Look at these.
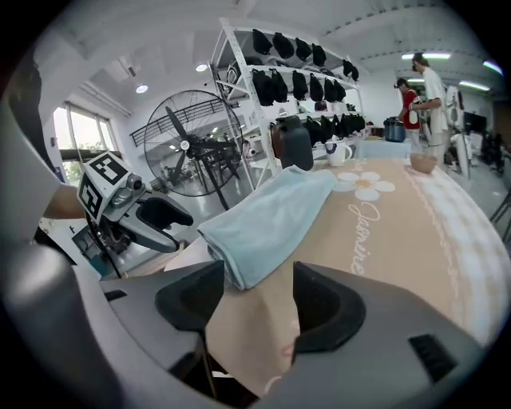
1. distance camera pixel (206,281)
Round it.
Roughly 7 centimeters.
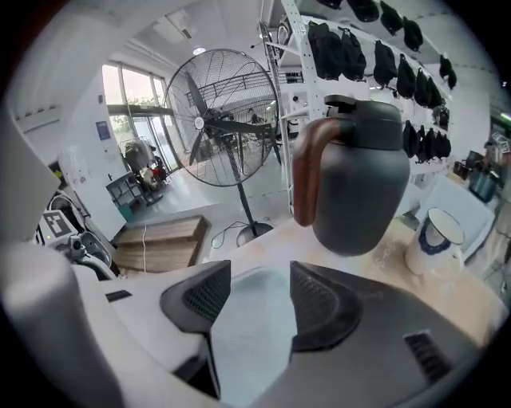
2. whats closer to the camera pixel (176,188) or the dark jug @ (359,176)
The dark jug @ (359,176) is closest.
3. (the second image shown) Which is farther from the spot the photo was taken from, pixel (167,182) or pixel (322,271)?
The farther one is pixel (167,182).
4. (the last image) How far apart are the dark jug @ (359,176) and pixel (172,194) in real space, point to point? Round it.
Estimated: 268 centimeters.
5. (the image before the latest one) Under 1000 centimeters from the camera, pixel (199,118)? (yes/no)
yes
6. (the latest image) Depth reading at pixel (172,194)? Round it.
Approximately 209 centimeters.
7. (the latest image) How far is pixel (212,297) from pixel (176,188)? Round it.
Estimated: 288 centimeters.
